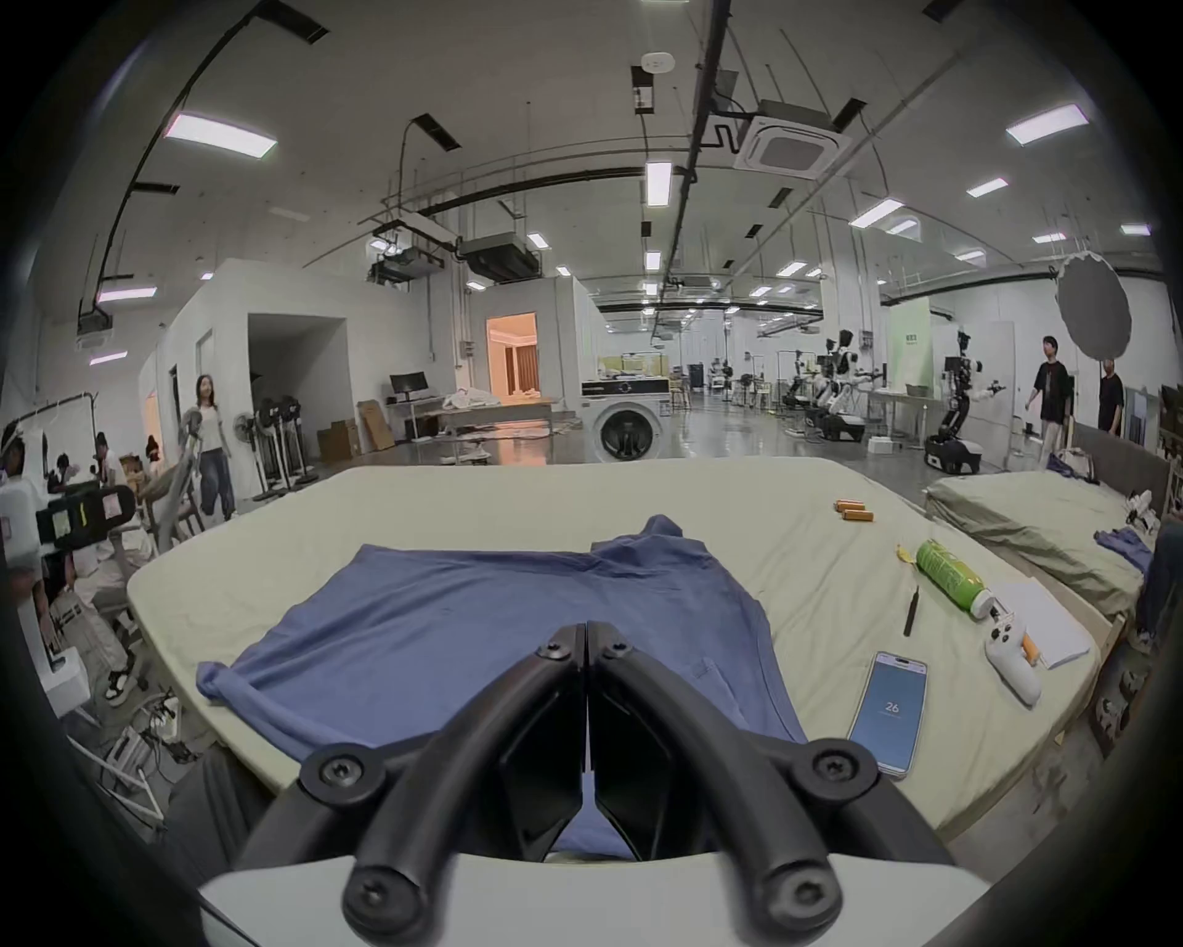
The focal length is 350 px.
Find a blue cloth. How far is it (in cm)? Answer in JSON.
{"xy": [371, 662], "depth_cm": 33.3}
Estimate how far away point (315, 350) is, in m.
4.68
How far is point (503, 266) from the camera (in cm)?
579.8
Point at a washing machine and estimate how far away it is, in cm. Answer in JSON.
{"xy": [621, 412], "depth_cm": 233.2}
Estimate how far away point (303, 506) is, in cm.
88.6
